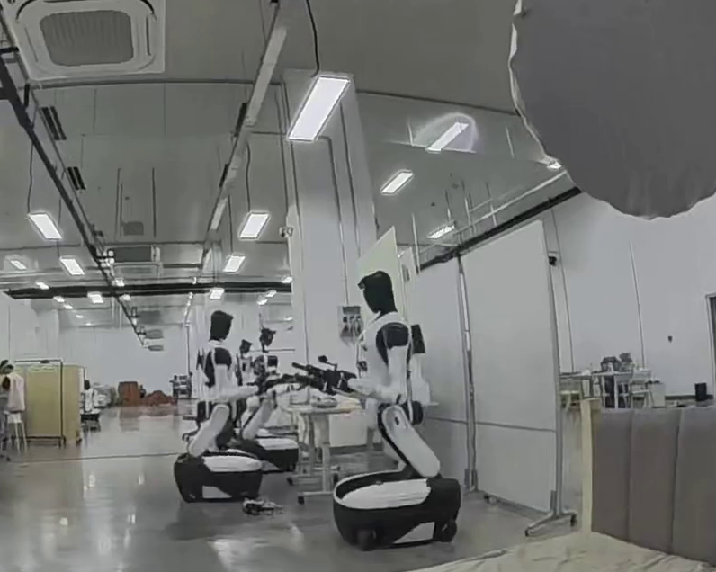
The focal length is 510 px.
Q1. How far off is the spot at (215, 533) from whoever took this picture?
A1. roughly 2.98 metres

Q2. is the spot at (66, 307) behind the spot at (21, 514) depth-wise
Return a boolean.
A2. true

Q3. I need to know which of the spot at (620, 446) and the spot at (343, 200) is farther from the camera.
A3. the spot at (343, 200)

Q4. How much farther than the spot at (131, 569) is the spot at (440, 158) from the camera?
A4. roughly 6.99 metres

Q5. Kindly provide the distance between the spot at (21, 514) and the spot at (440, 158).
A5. roughly 8.47 metres

